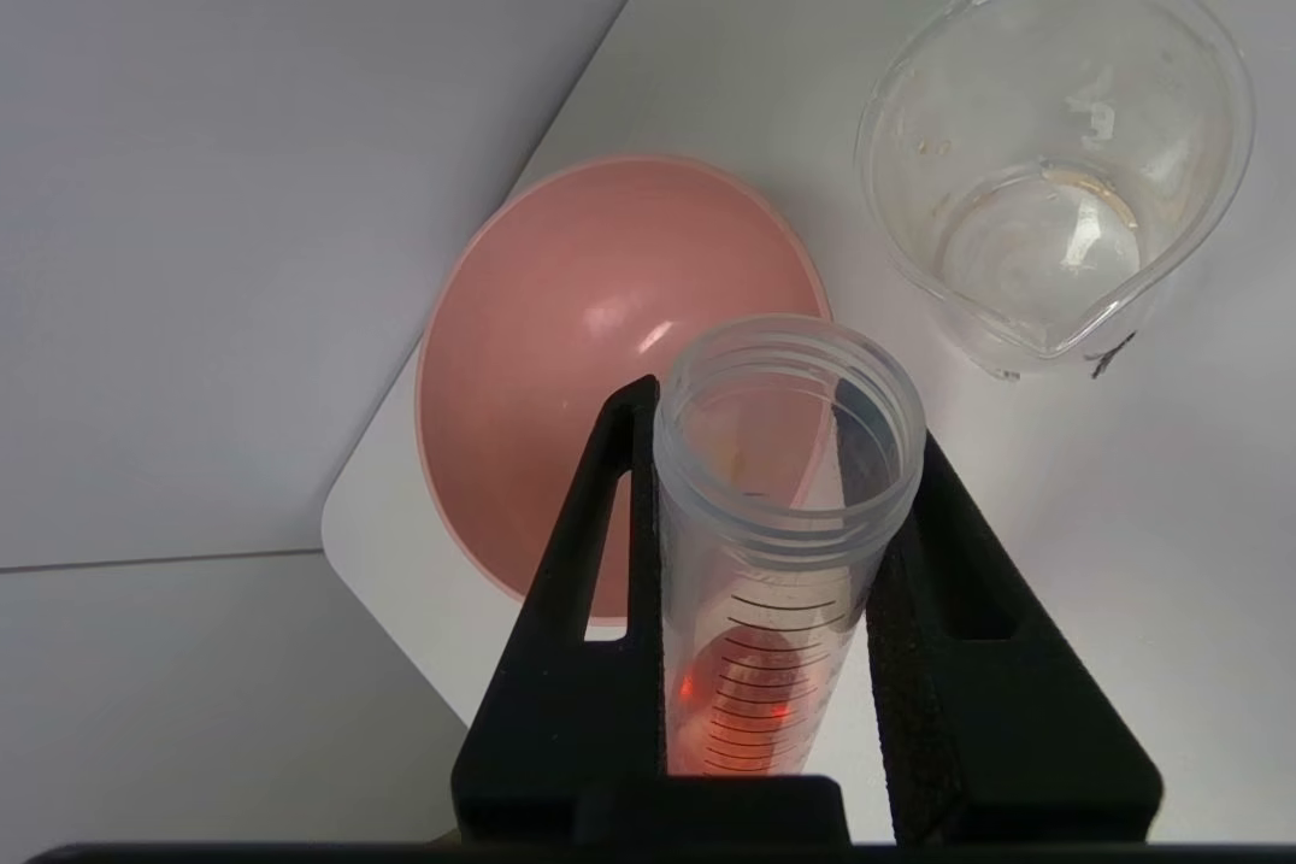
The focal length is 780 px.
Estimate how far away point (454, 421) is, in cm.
28.4
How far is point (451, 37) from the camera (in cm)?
29.3
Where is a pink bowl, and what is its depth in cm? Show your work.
Pixel: (641, 251)
Edge pixels: (427, 479), (748, 187)
Size in the image = sqrt((748 - 427)^2 + (479 - 187)^2) = 434 px
True size: about 14.6 cm
Distance from the camera = focal length * true size / size in the image = 780 * 14.6 / 434 = 26.2 cm
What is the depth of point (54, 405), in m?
0.263
